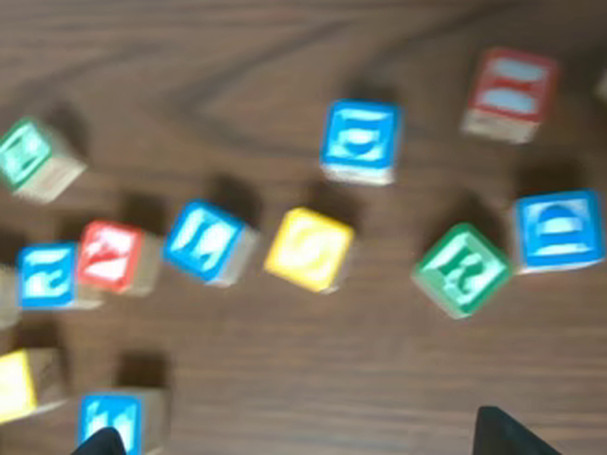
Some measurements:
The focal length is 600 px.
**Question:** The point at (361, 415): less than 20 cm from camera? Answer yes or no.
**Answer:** No.

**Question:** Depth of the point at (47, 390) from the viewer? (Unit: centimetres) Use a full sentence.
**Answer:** The camera is separated from the point at (47, 390) by 30.2 cm.

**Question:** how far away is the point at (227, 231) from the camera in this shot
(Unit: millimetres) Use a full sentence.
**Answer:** From where the picture was taken, the point at (227, 231) is about 281 mm away.

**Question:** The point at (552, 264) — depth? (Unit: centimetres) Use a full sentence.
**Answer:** Measured from the camera, the point at (552, 264) is 25.2 cm away.

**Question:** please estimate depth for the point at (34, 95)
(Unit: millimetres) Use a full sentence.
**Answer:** From the lens, the point at (34, 95) is about 349 mm away.

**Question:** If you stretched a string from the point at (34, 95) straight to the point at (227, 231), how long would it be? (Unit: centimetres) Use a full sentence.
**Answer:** The vector from the point at (34, 95) to the point at (227, 231) has a length of 16.0 cm.

